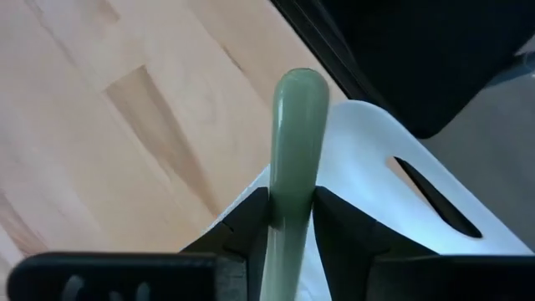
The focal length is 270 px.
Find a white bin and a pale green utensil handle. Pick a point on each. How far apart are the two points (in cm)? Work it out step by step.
White bin: pixel (377, 167), depth ≈ 18.3 cm
Pale green utensil handle: pixel (294, 125), depth ≈ 8.3 cm
Difference across the image ≈ 6.8 cm
Depth difference = 18.3 - 8.3 = 10.0 cm
Total distance = √(difference across the image² + depth difference²) = √(6.8² + 10.0²) = 12.1 cm
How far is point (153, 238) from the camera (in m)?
0.165
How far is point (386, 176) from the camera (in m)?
0.184
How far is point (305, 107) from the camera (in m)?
0.081
